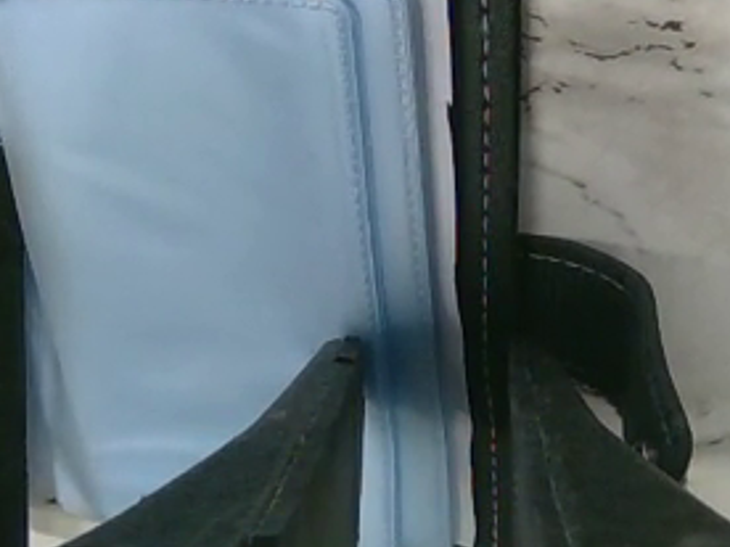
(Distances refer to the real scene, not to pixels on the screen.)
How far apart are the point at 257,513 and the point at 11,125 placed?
0.086 metres

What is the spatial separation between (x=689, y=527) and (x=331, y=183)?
0.243 ft

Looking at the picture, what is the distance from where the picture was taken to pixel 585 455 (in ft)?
0.318

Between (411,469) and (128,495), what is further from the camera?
(128,495)

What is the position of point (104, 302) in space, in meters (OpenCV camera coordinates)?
(-0.039, 0.004, 0.162)

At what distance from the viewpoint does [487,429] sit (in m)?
0.153

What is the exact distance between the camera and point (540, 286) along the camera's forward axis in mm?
140

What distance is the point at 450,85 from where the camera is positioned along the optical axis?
129 mm

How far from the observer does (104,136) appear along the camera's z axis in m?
0.147

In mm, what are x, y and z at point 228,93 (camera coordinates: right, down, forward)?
(-18, -24, 138)

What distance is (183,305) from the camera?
6.19 inches

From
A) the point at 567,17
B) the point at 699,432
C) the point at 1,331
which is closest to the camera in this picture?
the point at 567,17

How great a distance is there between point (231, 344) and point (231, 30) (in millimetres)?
48

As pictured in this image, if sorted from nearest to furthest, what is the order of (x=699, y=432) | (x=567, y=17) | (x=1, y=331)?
(x=567, y=17), (x=699, y=432), (x=1, y=331)

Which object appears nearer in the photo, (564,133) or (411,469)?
(564,133)

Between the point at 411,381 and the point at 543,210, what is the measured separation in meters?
0.032

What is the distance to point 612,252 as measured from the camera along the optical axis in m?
0.138

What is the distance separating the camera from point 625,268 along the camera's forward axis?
5.43 inches

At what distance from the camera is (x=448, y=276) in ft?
0.463

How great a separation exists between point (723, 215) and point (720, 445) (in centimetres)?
3.7

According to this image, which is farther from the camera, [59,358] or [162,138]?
[59,358]

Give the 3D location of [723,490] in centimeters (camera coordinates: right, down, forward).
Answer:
(5.4, 3.2, 15.1)
